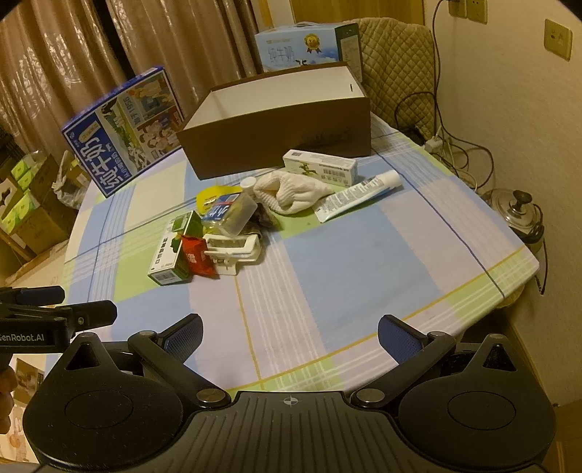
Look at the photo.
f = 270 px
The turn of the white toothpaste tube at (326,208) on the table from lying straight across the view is 17°.
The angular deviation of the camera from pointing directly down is 42°.
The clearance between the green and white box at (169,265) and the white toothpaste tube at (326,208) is 19 cm.
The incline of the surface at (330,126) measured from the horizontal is 88°.
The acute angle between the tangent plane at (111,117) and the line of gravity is 3°.
